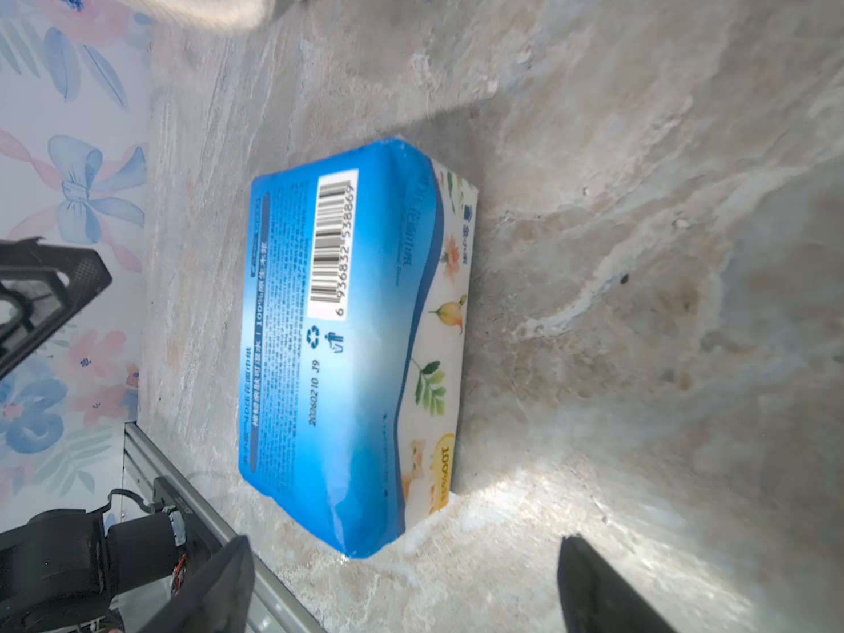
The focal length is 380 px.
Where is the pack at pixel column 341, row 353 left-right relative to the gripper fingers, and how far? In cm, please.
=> Close to 2.8 centimeters left.
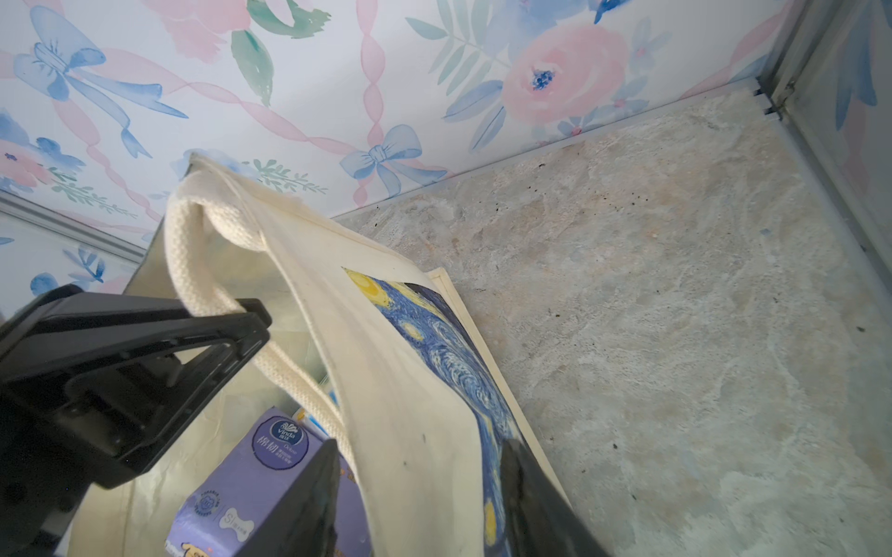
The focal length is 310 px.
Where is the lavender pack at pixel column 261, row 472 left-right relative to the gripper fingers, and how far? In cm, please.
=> Close to 12.2 centimeters left.
